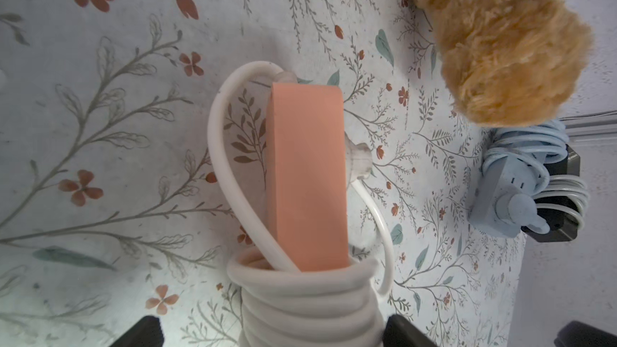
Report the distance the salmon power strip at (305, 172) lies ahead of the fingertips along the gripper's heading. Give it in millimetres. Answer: 34 millimeters in the pointing direction.
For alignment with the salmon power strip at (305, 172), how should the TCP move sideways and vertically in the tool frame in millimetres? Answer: 12 millimeters to the right and 48 millimeters up in the gripper's frame.
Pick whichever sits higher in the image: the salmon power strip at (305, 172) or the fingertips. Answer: In the image, the salmon power strip at (305, 172) appears higher than the fingertips.
